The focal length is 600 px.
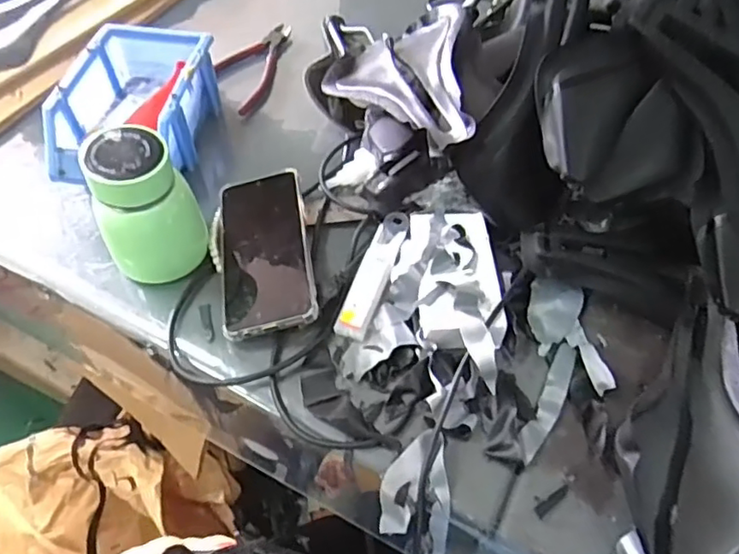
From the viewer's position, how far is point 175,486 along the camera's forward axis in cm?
99.5

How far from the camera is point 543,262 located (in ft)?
1.613

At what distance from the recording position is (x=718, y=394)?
43.4cm

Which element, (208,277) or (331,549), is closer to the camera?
(208,277)

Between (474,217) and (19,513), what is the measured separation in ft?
3.198

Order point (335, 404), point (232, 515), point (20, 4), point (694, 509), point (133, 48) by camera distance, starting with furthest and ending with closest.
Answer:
point (232, 515)
point (20, 4)
point (133, 48)
point (335, 404)
point (694, 509)

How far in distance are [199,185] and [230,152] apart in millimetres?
85

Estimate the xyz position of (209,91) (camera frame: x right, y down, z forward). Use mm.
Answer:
(-170, -197, 634)

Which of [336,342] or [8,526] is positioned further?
[8,526]

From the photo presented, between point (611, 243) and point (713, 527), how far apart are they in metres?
0.236

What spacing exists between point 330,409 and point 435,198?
21.1cm

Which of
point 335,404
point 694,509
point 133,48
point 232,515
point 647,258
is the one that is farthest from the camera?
point 232,515

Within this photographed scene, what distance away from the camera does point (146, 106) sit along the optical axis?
623mm

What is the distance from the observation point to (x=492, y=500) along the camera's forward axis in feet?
1.373

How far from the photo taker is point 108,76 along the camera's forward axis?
24.30 inches

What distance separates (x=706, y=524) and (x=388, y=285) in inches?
10.96

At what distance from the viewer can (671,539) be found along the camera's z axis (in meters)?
0.383

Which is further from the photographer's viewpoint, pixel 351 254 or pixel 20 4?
pixel 20 4

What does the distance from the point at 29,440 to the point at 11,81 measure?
1.973ft

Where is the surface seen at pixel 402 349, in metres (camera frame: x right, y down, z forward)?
(0.026, 0.058, 0.475)

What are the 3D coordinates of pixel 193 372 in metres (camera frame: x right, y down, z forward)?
(-0.139, 0.075, 0.472)

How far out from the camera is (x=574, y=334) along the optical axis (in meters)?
0.490

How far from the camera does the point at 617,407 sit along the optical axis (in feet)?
1.468
